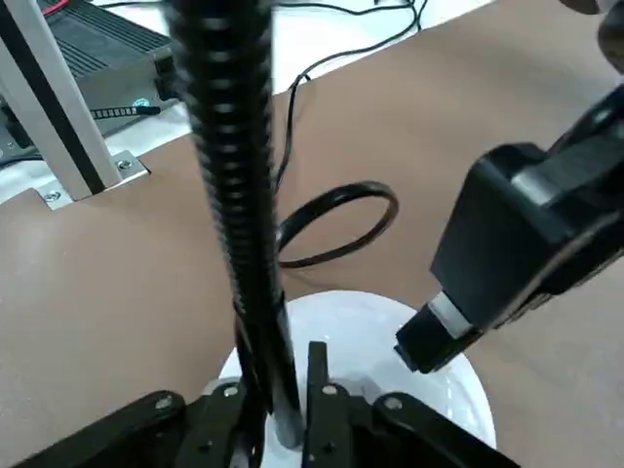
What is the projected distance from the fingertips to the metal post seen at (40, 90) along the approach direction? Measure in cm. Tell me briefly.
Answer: Roughly 10.5 centimeters.
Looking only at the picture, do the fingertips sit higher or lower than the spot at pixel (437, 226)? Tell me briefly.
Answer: In the picture, the fingertips appear lower than the spot at pixel (437, 226).
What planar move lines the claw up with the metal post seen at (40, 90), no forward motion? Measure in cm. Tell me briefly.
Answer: The offset is 17.3 centimeters to the left and 13.6 centimeters up.
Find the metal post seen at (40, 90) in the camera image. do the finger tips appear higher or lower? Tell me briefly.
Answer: In the camera image, the finger tips appear lower than the metal post seen at (40, 90).
